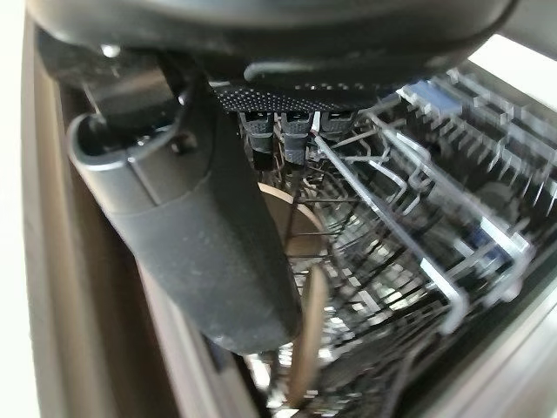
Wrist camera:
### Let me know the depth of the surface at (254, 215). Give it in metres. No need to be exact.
0.07

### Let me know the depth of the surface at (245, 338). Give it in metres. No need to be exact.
0.08

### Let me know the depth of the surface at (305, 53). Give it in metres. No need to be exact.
0.04

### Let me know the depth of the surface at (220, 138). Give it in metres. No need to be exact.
0.05

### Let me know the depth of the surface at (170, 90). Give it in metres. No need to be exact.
0.04

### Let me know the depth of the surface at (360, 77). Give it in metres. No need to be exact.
0.06

